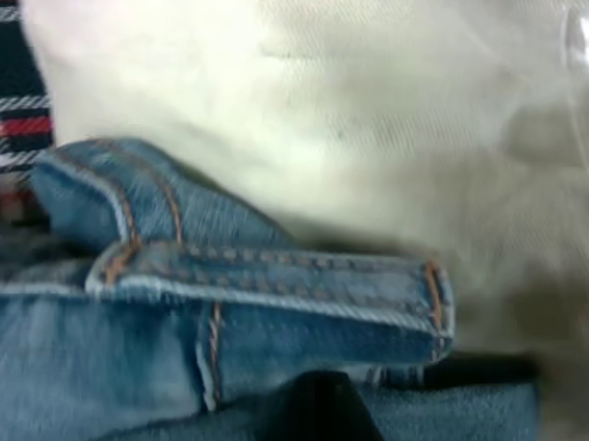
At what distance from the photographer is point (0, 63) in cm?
13.3

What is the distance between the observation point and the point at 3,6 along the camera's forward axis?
5.13 inches

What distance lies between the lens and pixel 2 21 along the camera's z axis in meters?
0.131

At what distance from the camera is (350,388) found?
0.081 m

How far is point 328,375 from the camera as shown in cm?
8.9

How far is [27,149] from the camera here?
13.7 centimetres

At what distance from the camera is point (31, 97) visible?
135mm

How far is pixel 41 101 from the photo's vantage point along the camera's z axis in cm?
13.5
